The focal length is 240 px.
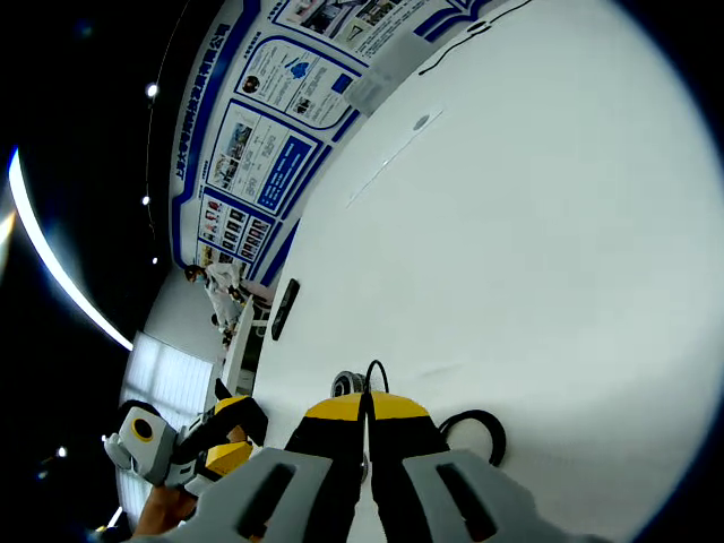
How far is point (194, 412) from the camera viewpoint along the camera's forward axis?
2748mm

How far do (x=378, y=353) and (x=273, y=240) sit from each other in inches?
128.41

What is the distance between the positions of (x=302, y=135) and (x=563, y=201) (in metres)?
2.36

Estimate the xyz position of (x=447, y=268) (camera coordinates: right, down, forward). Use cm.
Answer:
(6.4, -0.9, 18.3)

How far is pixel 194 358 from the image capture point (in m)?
3.22

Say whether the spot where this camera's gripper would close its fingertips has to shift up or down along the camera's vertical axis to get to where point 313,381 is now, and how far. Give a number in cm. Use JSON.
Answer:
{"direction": "down", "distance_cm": 7.7}

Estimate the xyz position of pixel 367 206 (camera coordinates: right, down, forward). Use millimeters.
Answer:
(1, -125, 392)

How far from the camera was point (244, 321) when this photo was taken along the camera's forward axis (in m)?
1.90

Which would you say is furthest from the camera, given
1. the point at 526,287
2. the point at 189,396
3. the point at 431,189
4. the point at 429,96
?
the point at 189,396

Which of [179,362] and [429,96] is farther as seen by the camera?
[179,362]

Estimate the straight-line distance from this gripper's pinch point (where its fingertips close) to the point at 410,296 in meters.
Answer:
0.10

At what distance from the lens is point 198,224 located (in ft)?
9.26

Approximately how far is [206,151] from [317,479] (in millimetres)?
2949

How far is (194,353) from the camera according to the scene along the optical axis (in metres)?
3.26

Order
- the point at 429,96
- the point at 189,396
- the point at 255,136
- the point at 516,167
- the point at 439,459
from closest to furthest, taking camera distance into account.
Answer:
the point at 439,459, the point at 516,167, the point at 429,96, the point at 255,136, the point at 189,396

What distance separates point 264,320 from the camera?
2.00 m

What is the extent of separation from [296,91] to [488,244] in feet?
7.29

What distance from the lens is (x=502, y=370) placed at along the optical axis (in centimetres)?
11.2

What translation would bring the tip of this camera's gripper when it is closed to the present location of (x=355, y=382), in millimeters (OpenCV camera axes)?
(-13, 28, 71)

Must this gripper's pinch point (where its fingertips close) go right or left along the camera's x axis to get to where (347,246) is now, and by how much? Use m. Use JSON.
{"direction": "left", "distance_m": 0.035}

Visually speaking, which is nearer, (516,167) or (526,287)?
(526,287)

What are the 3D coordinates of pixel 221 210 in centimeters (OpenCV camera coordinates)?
(-192.3, -91.7, 265.1)

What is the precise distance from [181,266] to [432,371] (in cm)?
511.2

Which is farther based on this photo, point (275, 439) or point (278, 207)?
point (278, 207)

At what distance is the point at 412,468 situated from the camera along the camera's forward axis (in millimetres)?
49

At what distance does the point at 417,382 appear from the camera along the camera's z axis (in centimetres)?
16.1

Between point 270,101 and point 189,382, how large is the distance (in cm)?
421.9
